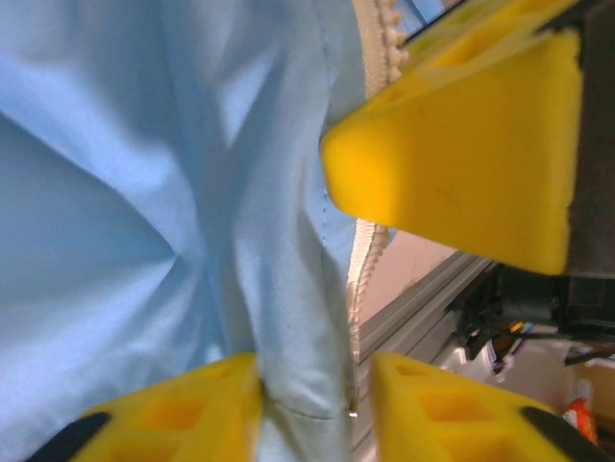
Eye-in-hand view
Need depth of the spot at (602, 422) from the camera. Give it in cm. 86.7
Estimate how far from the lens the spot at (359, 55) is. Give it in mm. 67
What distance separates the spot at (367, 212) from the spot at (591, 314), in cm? 37.5
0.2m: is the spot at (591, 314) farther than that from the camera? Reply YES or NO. YES
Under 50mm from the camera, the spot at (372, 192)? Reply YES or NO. NO
